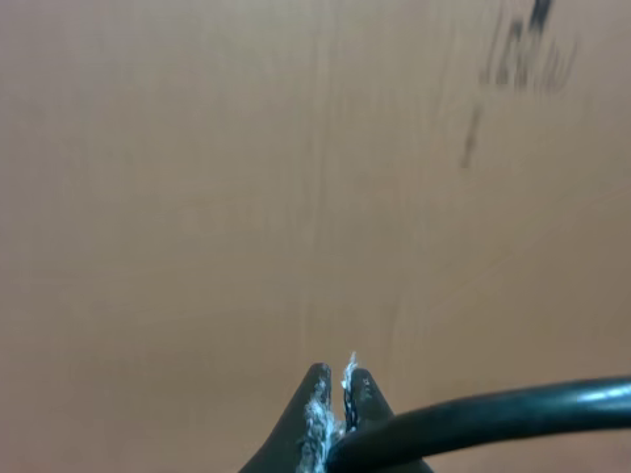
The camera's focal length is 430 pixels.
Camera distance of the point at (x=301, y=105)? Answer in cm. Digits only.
43.5

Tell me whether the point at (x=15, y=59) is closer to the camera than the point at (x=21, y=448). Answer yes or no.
Yes

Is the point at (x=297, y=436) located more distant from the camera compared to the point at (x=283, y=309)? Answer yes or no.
No

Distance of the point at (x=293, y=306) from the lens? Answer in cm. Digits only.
57.0

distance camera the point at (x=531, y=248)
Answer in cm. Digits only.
59.5

